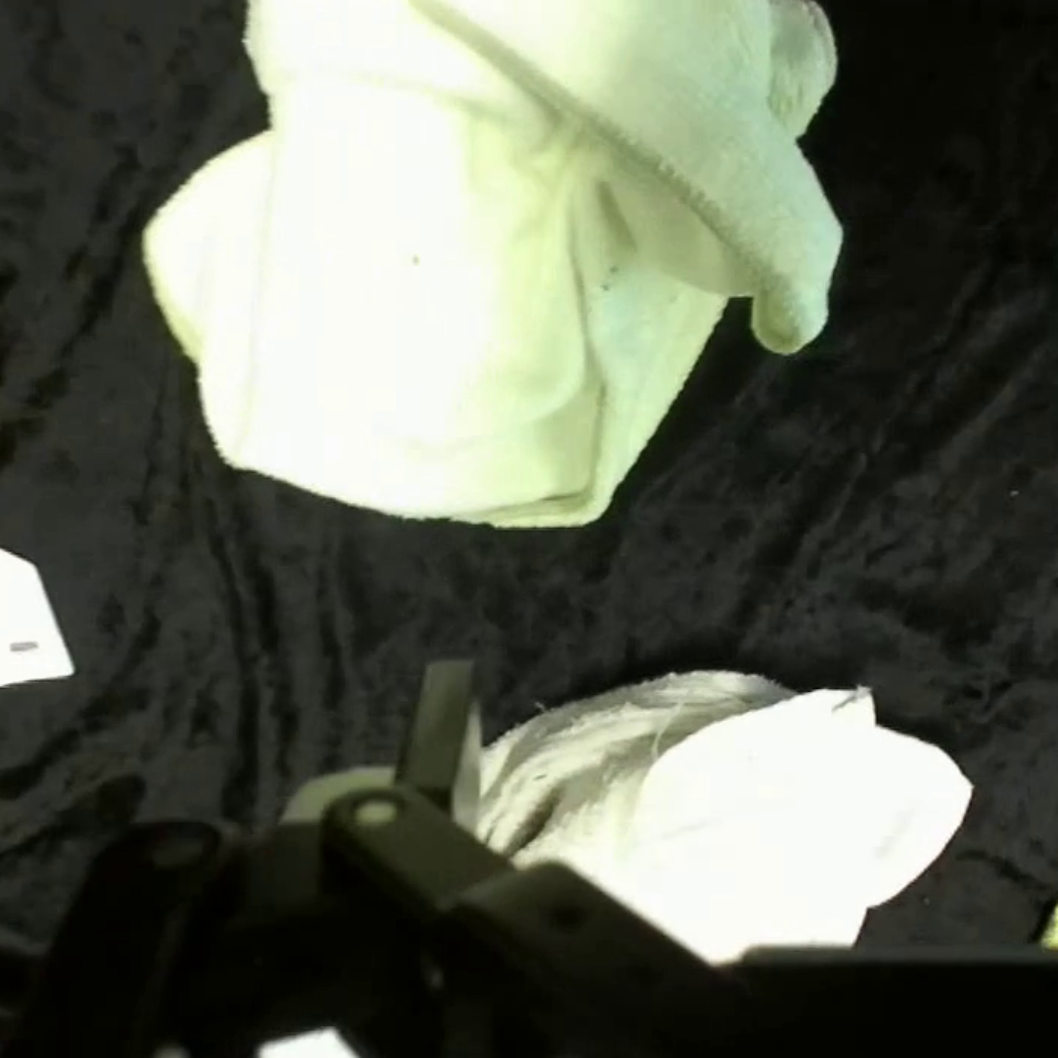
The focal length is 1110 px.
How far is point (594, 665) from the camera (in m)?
0.383
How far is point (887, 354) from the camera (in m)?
0.356
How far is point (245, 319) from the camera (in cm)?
29.6
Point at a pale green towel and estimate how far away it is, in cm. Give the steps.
Pixel: (446, 287)
Endpoints: (145, 264), (836, 264)
Span in pixels = 836 - 145 = 691 px
Real span ≈ 18.7 cm
Depth = focal length × real span / span in pixels = 1110 × 18.7 / 691 = 30.0 cm
